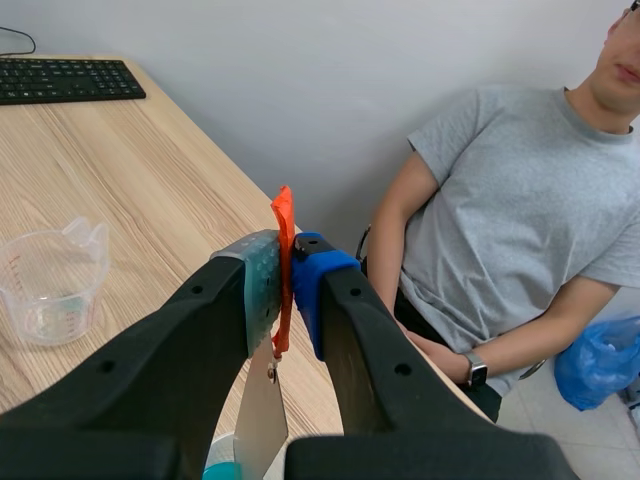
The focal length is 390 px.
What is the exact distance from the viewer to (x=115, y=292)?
1.495ft

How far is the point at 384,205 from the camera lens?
2.885 ft

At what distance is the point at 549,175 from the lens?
0.73 metres

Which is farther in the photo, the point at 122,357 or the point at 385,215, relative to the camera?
the point at 385,215

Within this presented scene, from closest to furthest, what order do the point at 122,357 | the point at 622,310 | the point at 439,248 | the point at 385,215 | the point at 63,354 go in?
1. the point at 122,357
2. the point at 63,354
3. the point at 439,248
4. the point at 385,215
5. the point at 622,310

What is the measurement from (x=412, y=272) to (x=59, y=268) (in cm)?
61.6

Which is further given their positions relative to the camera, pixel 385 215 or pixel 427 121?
pixel 427 121

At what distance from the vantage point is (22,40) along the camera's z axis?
78.2cm

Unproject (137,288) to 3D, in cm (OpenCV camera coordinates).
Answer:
(-22.7, 6.1, 47.0)

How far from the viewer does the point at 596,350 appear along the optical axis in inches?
62.93

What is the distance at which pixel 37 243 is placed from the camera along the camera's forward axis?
1.260 ft

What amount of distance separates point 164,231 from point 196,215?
5.8 cm

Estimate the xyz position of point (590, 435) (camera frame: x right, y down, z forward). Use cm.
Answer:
(108.2, 80.9, 157.9)

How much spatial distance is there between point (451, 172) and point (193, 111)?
59.9 centimetres

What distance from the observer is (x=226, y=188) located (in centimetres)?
64.9

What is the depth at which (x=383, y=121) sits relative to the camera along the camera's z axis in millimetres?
934

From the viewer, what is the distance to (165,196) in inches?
23.20

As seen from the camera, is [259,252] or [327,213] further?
[327,213]

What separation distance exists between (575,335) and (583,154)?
0.37 m

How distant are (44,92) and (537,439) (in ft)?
2.65

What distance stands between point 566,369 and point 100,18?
1.98m

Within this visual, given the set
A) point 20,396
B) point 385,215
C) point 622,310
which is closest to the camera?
point 20,396

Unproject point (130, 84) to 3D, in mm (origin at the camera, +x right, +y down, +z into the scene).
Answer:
(-370, -291, 735)
